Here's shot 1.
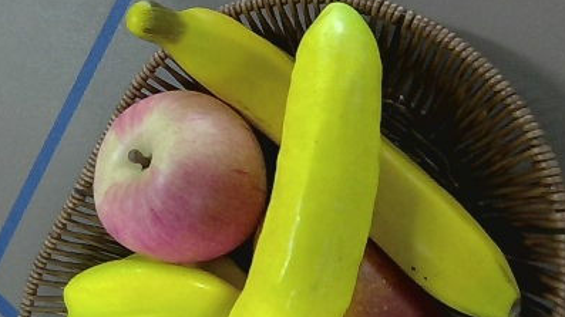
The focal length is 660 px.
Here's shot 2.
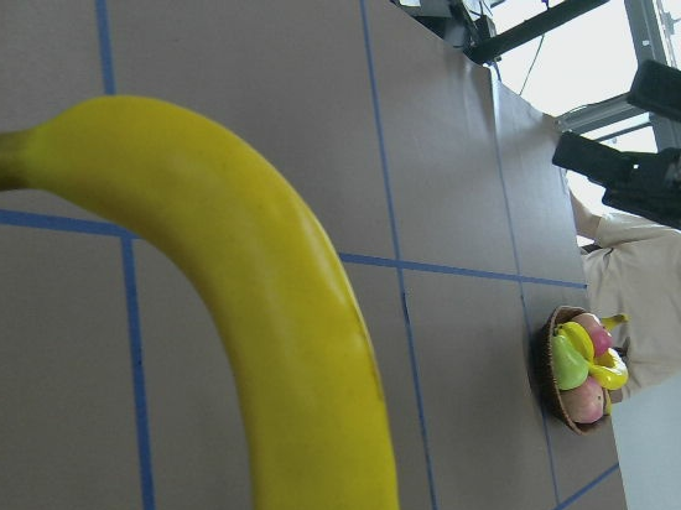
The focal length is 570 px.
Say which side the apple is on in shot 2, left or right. right
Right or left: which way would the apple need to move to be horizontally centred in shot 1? right
